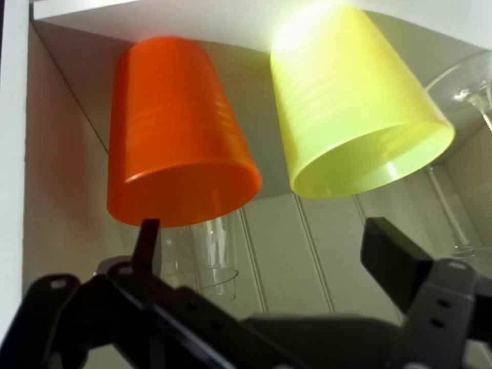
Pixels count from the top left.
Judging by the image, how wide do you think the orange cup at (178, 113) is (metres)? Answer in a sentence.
The span of the orange cup at (178, 113) from edge to edge is 0.064 m.

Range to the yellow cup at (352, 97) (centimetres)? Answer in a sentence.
In this image, the depth of the yellow cup at (352, 97) is roughly 16.8 cm.

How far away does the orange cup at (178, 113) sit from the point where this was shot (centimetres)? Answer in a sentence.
The z-distance from the camera to the orange cup at (178, 113) is 16.7 cm.

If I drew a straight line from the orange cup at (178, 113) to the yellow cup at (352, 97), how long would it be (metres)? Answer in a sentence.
A straight line from the orange cup at (178, 113) to the yellow cup at (352, 97) would be 0.078 m long.

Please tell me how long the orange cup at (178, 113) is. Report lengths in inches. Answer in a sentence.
Based on the photo, the length of the orange cup at (178, 113) is estimated at 4.0 in.

